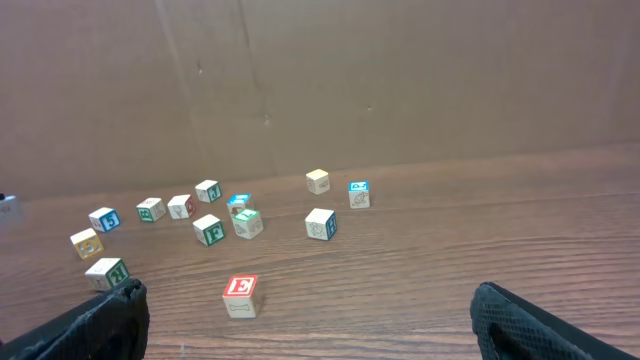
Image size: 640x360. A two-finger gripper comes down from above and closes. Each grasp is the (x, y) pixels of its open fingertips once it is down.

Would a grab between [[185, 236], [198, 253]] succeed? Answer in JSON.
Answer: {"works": false, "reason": "slips"}

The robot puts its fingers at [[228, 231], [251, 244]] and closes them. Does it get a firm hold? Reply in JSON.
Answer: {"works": false, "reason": "finger_hits_object"}

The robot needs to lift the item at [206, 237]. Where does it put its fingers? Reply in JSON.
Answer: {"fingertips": [[191, 241], [230, 227]]}

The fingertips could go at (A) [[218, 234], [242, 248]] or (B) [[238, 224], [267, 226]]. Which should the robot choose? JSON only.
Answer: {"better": "B", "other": "misses"}

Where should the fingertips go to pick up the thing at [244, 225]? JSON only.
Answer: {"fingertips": [[228, 234], [269, 222]]}

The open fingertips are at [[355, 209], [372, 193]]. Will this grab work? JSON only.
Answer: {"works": true}

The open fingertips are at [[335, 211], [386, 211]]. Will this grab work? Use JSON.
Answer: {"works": false, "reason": "misses"}

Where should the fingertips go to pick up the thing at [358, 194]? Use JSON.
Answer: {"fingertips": [[336, 200], [383, 197]]}

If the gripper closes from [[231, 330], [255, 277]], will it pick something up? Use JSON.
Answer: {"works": true}

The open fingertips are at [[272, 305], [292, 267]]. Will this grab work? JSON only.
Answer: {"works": false, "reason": "misses"}

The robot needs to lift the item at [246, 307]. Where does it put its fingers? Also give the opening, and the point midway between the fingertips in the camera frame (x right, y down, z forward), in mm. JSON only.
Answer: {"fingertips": [[219, 307], [270, 293]], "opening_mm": 55, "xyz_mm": [-77, 130, 346]}

